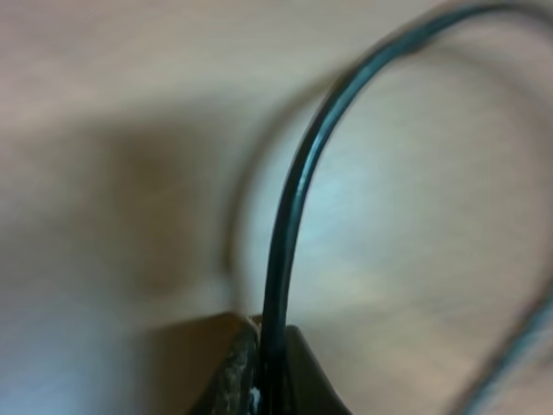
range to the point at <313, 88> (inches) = 4
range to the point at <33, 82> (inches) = 4
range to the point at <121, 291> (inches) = 4
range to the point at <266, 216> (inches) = 4
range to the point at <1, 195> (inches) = 4
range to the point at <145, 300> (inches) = 4
